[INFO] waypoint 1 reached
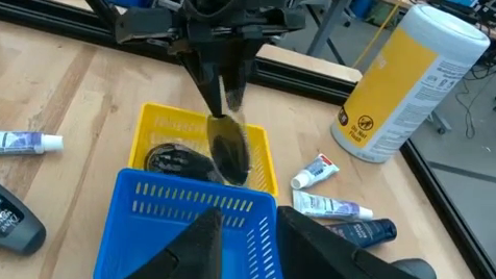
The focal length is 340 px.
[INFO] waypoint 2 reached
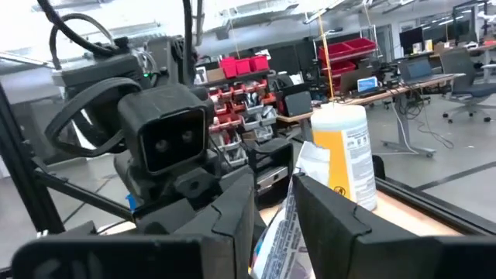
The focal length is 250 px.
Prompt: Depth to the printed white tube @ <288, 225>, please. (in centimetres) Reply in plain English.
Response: About 10.0 centimetres from the camera.

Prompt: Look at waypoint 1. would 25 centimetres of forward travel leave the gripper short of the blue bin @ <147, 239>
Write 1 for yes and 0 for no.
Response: 0

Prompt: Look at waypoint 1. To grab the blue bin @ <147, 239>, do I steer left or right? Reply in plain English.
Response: Easy: left.

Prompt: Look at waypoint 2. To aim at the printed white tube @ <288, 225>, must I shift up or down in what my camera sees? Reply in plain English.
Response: In the picture, down.

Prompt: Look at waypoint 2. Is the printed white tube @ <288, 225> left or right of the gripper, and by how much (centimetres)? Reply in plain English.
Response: Maybe 0.5 centimetres right.

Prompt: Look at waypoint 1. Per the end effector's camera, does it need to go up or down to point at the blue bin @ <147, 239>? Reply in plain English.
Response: Down, in the camera frame.

